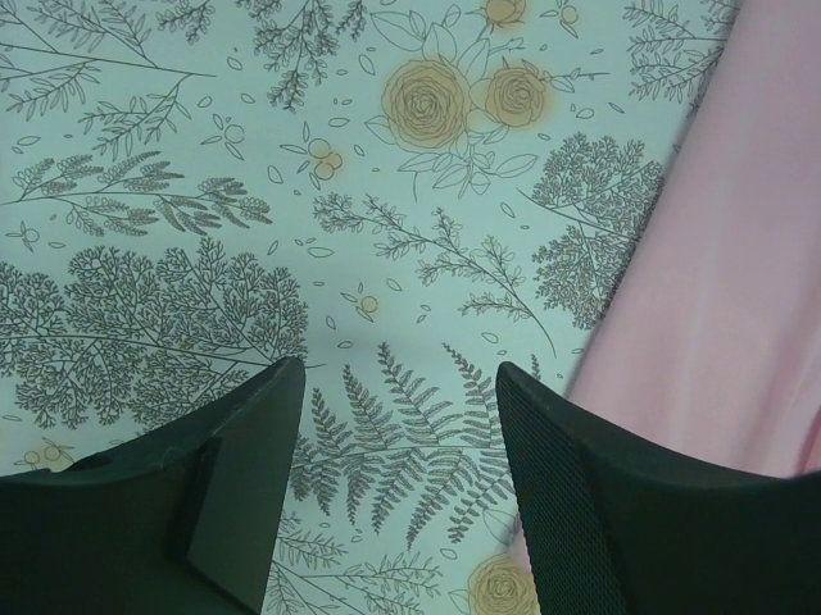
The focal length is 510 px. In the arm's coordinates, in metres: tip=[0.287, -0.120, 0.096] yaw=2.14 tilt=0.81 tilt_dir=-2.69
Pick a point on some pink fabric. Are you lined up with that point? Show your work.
Pink fabric: at (702, 361)
Going straight down, the gripper lands at: (375, 338)
Gap right in the image ≈ 0.156 m
Gap up in the image ≈ -0.012 m
Image right, in the arm's axes = (cos(yaw), sin(yaw)) = (cos(2.14), sin(2.14)) = (-0.539, 0.842)
Image up, in the arm's axes = (-sin(yaw), cos(yaw)) = (-0.842, -0.539)
Move = gap right × image right + gap up × image up = 0.156 × (-0.539, 0.842) + (-0.012) × (-0.842, -0.539) = (-0.074, 0.138) m
Goal = tip + move = (0.287, -0.120) + (-0.074, 0.138) = (0.213, 0.018) m
Distance to move = √((-0.074)² + 0.138²) = 0.157 m
Lined up (within 0.02 m)? 0.157 ≥ 0.02, so no
